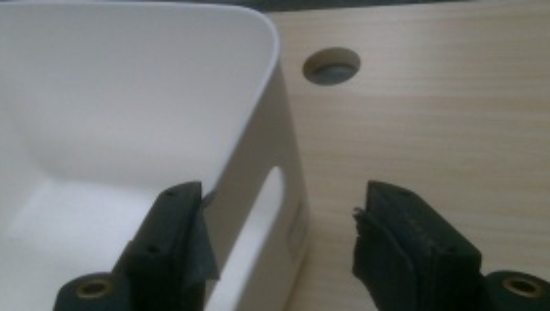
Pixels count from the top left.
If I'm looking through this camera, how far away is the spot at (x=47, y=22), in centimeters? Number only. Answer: 24.3
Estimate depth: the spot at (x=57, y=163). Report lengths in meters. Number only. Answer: 0.306
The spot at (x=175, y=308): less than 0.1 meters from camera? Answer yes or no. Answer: Yes
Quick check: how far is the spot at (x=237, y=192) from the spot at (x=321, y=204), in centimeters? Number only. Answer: 15.7
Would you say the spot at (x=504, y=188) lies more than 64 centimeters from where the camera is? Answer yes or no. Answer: No
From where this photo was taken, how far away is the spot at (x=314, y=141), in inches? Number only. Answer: 12.8
